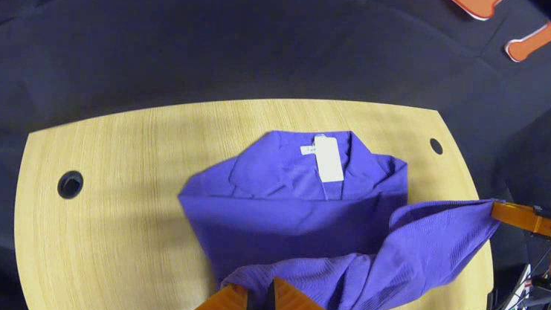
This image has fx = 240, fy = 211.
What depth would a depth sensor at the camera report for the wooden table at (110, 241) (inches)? Estimated at 11.4 inches.
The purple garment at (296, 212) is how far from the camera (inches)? 15.4 inches, roughly.
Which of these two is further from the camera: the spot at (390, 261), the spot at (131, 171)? Probably the spot at (131, 171).
